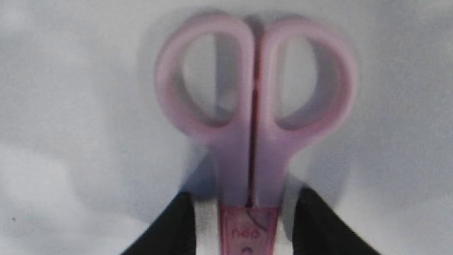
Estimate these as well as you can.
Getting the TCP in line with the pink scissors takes zero centimetres right and two centimetres up.
